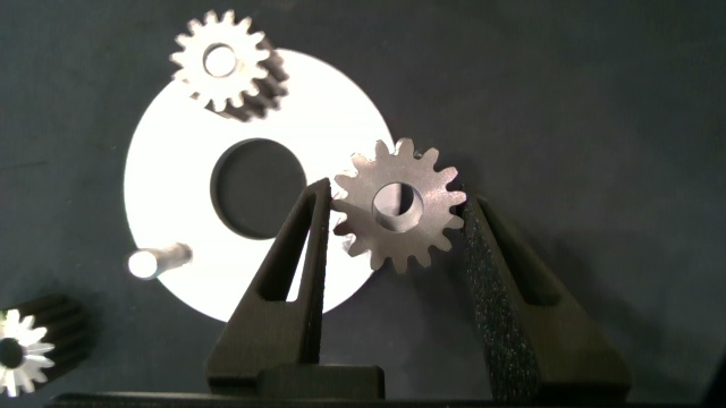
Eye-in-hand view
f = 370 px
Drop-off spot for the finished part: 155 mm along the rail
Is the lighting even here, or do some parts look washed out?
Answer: The lighting is uneven, with some bright parts looking washed out against a dark background.
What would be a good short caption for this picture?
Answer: Robot gripper at work among metal parts
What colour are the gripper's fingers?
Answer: The gripper's fingers are black.
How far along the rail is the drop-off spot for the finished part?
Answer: The drop-off spot is 155 mm along the rail.
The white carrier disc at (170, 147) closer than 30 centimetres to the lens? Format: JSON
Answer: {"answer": true}
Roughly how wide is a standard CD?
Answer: About 12 centimetres
